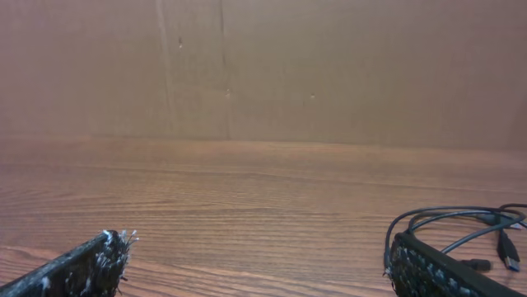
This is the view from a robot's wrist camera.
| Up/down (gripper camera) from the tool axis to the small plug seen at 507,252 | down |
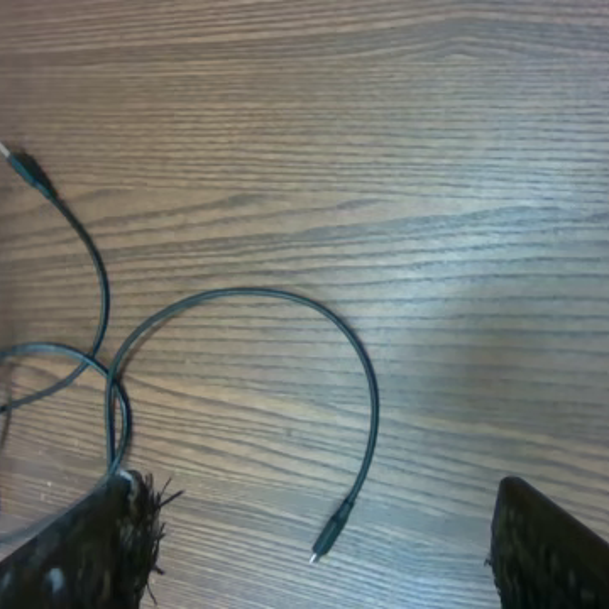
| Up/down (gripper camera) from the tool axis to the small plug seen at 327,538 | down |
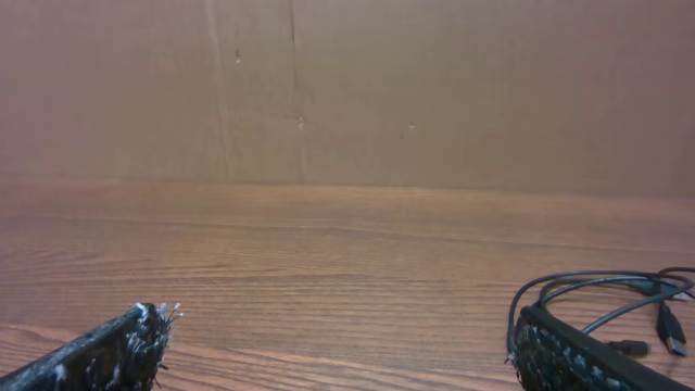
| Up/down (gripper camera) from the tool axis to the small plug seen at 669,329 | down |
